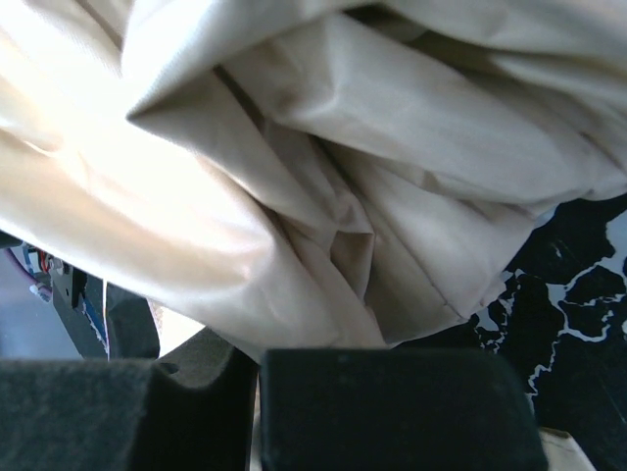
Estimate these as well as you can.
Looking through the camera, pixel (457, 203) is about 8.6 centimetres away.
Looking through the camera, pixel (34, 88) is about 8.1 centimetres away.
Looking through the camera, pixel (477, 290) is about 9.3 centimetres away.
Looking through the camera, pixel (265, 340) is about 8.0 centimetres away.
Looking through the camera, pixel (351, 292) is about 9.0 centimetres away.
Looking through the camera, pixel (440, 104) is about 7.1 centimetres away.
